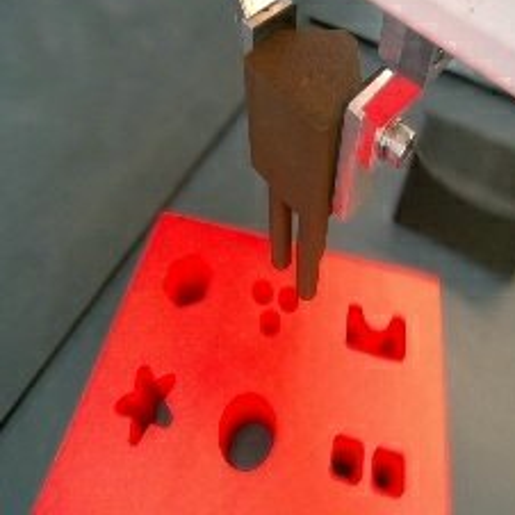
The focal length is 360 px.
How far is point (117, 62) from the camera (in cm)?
34.1
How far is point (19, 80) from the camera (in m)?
0.286
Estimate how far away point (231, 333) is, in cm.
25.2
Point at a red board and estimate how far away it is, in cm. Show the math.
Location: (349, 386)
Endpoints: (99, 364), (443, 364)
Apparent size = 443 − 99 = 344 px
Real size ≈ 23.4 cm
Depth = focal length × real size ÷ apparent size = 360 × 23.4 ÷ 344 = 24.5 cm
